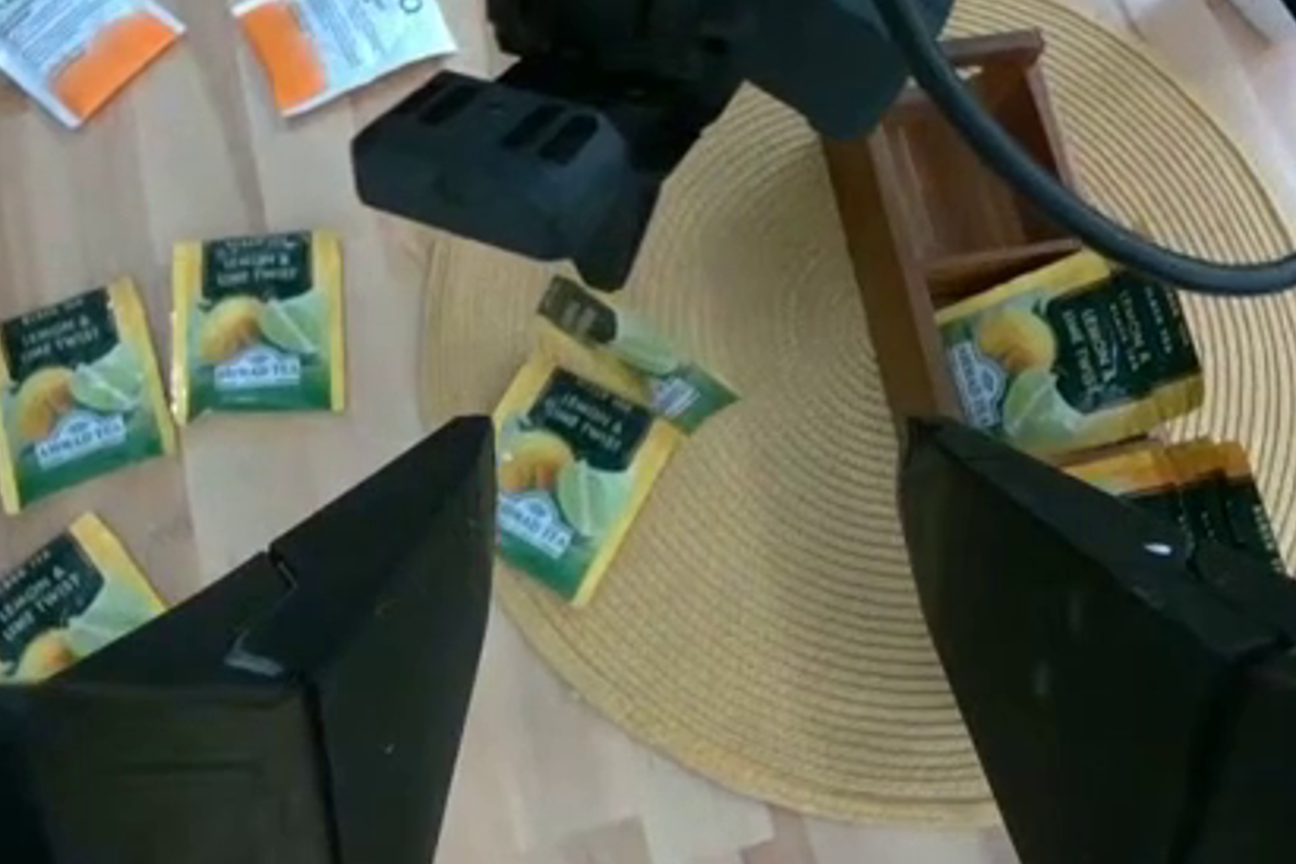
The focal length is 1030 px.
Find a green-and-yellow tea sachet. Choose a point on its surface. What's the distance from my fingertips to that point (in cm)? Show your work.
Where the fingertips would meet: pixel (722, 467), depth ≈ 10.9 cm
Green-and-yellow tea sachet: pixel (260, 323), depth ≈ 40.3 cm
Ahead = object depth − fingertip depth = 40.3 − 10.9 = 29.4 cm
Right of the fingertips ≈ -15.3 cm
Down from the fingertips ≈ -0.6 cm
Total distance = √(ahead² + right² + down²) = √(29.4² + (-15.3)² + (-0.6)²) = 33.1 cm
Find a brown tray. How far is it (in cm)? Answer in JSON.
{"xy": [947, 234], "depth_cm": 41.3}
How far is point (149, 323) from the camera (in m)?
0.40
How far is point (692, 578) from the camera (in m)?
0.38
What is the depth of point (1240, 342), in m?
0.42
